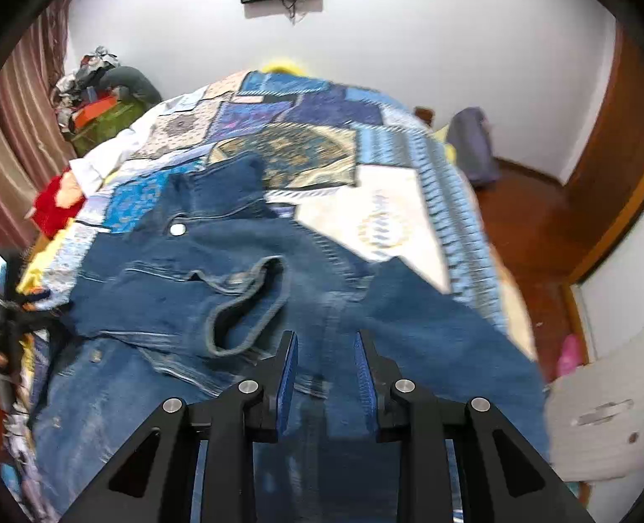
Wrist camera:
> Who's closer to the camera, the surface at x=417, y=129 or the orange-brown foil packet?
I can't spot any orange-brown foil packet.
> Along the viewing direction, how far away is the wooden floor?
~43.6 inches
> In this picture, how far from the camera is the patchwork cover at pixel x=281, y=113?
~18.2 inches
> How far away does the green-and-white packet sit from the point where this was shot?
This image doesn't seem to have a green-and-white packet in it.
